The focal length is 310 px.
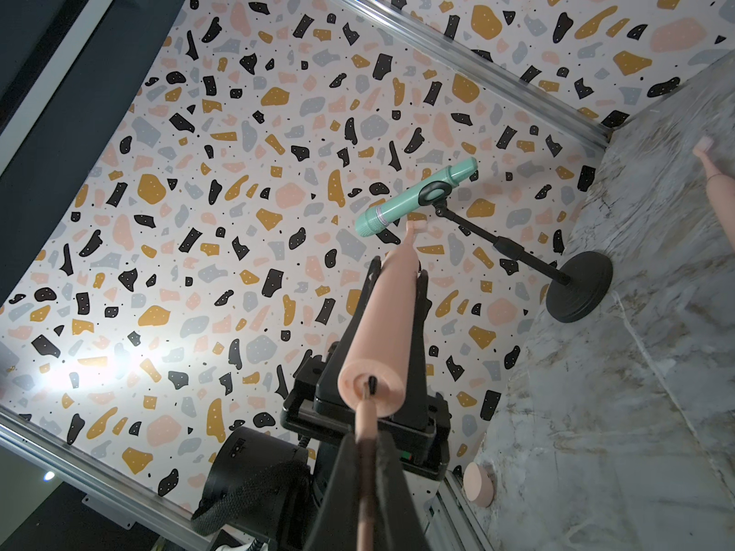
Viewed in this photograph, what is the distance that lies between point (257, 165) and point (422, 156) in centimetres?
35.5

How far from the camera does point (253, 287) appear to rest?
63.9 cm

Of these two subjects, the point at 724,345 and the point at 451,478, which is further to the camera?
the point at 451,478

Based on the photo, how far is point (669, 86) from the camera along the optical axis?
52.9 centimetres

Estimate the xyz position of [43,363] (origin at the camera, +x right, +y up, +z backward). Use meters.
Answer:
(-0.632, -0.160, -0.602)

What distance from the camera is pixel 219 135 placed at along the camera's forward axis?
0.664 m

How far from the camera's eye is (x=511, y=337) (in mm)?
638

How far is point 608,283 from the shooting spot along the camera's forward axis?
43.5 centimetres

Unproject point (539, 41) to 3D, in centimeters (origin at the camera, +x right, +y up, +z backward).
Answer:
(31.6, 40.3, -56.7)

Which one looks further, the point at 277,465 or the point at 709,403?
the point at 709,403

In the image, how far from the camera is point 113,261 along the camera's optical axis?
63.4cm

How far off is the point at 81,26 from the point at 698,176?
2.197 metres

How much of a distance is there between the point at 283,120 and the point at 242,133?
0.091 metres

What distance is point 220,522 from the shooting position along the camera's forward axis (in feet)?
0.682

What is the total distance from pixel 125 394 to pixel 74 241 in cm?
31.4

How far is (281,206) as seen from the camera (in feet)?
2.151

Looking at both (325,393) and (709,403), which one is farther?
(709,403)

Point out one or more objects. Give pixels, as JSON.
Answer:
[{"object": "pink cable", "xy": [364, 422]}]
